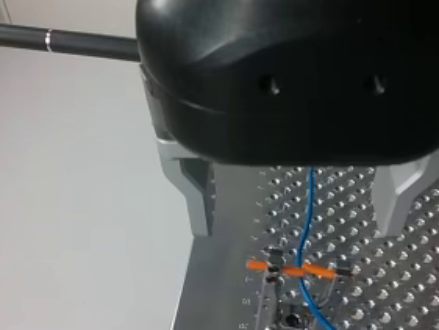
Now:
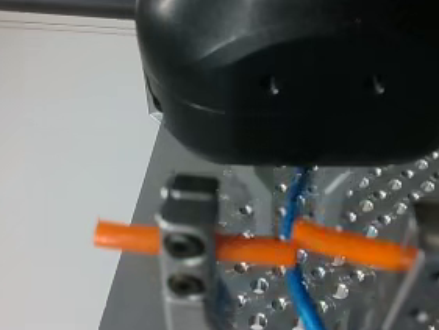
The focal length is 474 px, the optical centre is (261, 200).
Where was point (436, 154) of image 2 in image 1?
[428, 197]
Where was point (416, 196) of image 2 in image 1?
[411, 228]
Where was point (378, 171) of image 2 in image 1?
[383, 212]
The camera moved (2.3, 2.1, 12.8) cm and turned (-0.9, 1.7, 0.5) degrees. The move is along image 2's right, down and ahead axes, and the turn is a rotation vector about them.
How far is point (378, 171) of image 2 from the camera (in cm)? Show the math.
Same point in image 1: (383, 212)
Lens distortion: small
Corrected for the turn = (383, 212) rotated by (0.9, -1.7, -0.5) degrees = (368, 203)
Parallax in y = 203 - 171 = 32 px
Pixels from centre = 203 - 200 = 3 px
Depth = (focal length * move down - pixels from centre * move ahead) / parallax = (474 * 2.1 - 3 * 12.8) / 32 = (995.4 - 38.4) / 32 = 957 / 32 = 29.9 cm
